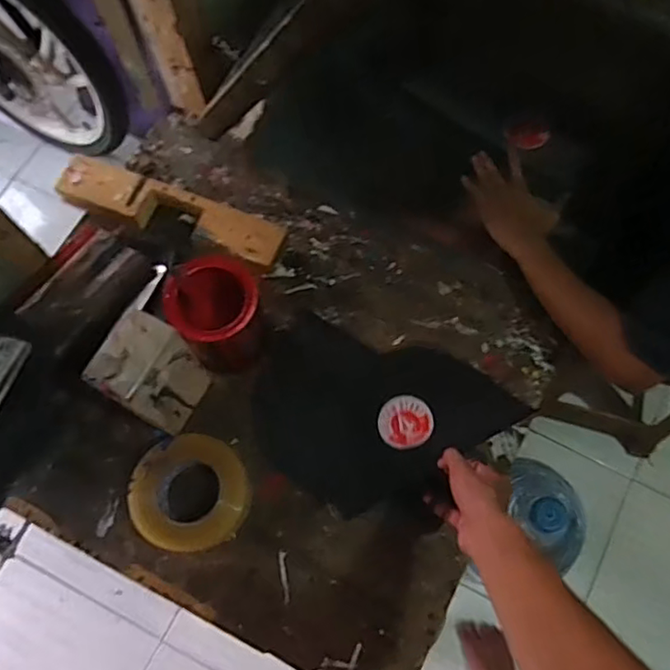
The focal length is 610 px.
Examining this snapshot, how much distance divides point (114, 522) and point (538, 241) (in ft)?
2.28

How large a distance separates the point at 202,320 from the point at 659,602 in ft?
4.14

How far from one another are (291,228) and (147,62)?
49.0 cm

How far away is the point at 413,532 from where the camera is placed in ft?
2.55

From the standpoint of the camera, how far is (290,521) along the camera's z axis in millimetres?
789

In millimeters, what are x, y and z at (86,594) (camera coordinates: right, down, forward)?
(-555, 582, 1367)

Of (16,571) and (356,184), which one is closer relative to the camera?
(356,184)

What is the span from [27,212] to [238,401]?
1323 mm

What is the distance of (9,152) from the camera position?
185.1cm

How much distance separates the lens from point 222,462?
0.77 m

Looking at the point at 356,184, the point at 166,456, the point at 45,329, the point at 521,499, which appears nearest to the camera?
the point at 166,456

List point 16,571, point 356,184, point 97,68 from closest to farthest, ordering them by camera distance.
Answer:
1. point 356,184
2. point 16,571
3. point 97,68

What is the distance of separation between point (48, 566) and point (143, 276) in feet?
2.86

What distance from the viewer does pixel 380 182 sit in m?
1.26

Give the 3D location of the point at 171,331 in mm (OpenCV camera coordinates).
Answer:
(-179, -3, 684)

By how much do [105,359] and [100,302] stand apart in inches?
10.37

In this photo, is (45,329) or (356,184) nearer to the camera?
(45,329)

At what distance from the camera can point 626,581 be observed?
1.37 m

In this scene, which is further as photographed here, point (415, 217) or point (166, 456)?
point (415, 217)

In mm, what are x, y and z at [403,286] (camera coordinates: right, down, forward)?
(105, -73, 924)

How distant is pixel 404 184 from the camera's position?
4.165 feet

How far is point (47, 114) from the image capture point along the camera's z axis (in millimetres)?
1717

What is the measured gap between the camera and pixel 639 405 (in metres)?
1.48
